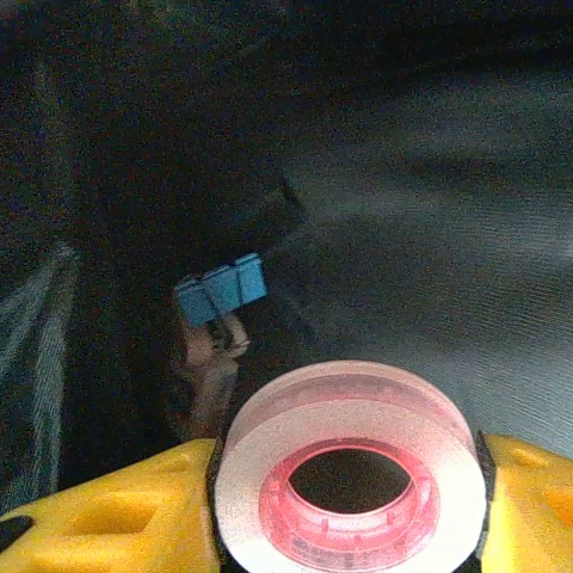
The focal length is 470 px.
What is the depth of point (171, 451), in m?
0.083
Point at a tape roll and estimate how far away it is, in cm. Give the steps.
Pixel: (351, 412)
Edge pixels: (220, 466), (479, 466)
Size in the image = 479 − 220 = 259 px
Real size ≈ 4.4 cm
Distance = focal length × real size / size in the image = 470 × 4.4 / 259 = 8.0 cm
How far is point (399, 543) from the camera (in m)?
0.090
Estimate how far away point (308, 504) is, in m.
0.097
